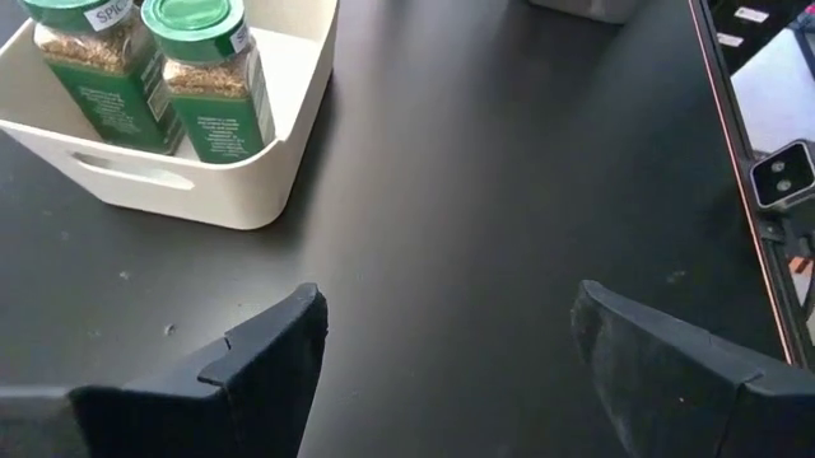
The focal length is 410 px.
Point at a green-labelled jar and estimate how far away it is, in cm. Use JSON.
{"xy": [213, 69], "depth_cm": 20.1}
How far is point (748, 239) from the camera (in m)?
0.334
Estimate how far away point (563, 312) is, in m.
0.278
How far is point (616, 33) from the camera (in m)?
0.431
